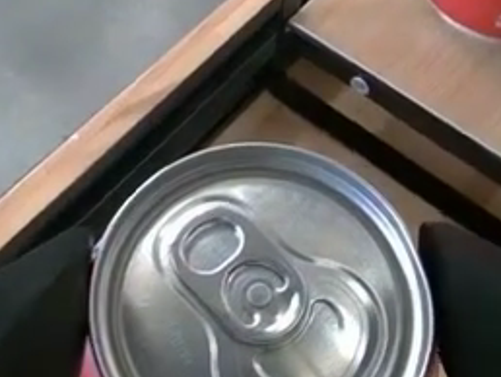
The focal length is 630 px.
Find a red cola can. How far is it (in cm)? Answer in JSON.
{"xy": [261, 368], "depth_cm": 9.2}
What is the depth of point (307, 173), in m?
0.107
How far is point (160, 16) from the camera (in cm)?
134.1
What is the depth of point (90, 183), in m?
0.204
